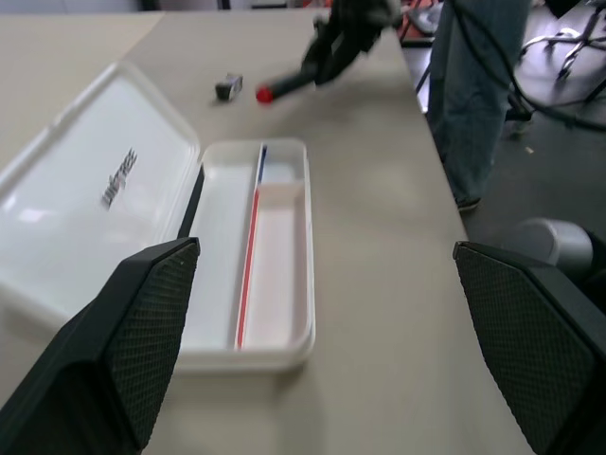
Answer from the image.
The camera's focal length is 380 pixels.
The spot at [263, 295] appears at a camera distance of 218 mm.
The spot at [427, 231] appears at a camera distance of 255 mm.
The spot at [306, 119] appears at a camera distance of 368 mm.
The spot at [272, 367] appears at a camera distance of 185 mm.
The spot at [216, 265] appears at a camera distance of 236 mm.
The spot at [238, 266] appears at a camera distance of 236 mm.
